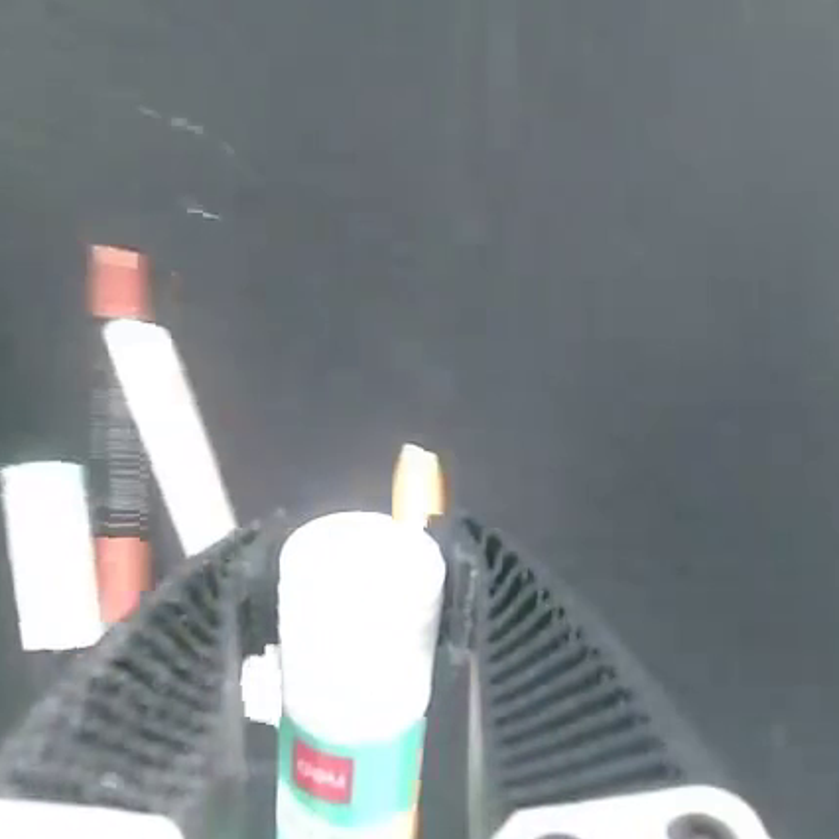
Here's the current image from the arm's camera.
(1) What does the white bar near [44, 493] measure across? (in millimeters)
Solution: ~27 mm
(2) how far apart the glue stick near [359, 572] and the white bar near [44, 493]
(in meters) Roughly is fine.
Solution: ~0.23 m
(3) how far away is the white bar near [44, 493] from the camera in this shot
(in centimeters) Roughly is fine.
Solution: ~31 cm
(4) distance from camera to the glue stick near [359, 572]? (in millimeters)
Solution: ~115 mm
